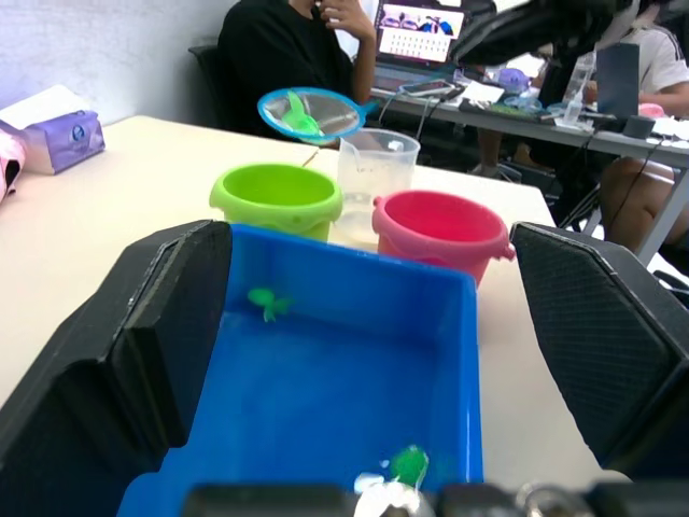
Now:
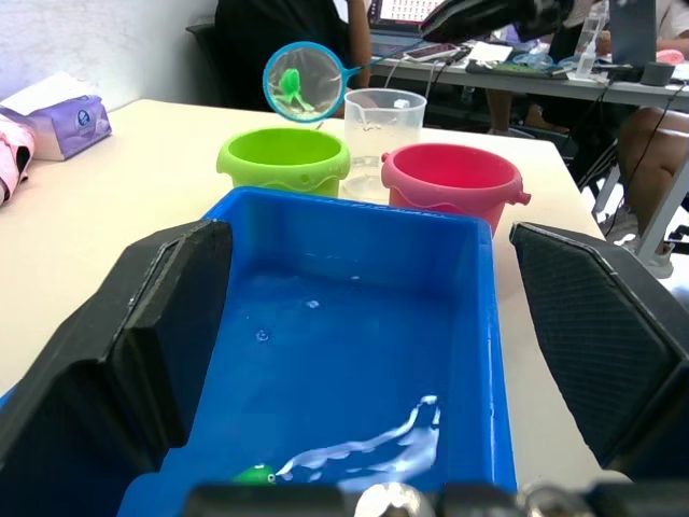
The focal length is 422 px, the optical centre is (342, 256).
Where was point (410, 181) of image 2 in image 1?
[400, 230]
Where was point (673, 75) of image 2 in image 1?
[653, 129]
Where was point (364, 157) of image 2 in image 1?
[355, 193]
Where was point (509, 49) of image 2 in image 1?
[501, 90]
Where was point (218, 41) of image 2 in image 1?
[219, 63]
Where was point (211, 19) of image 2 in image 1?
[214, 41]
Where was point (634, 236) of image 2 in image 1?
hidden
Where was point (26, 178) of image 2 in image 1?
[13, 191]
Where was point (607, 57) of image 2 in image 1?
[593, 106]
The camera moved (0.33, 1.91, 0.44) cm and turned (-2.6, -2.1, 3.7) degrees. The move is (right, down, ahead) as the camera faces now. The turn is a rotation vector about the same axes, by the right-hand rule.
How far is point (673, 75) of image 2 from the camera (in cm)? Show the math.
Same point in image 1: (653, 129)
Lens distortion: too large to triangulate
Depth ≈ 108.8 cm
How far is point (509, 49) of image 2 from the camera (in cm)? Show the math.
Same point in image 1: (501, 90)
Lens distortion: small
With the camera's turn undone = (501, 90) rotated by (2.6, 2.1, -3.7) degrees = (510, 54)
Parallax in y = 54 − 49 = 5 px, too small to triangulate
Depth ≈ 137.2 cm
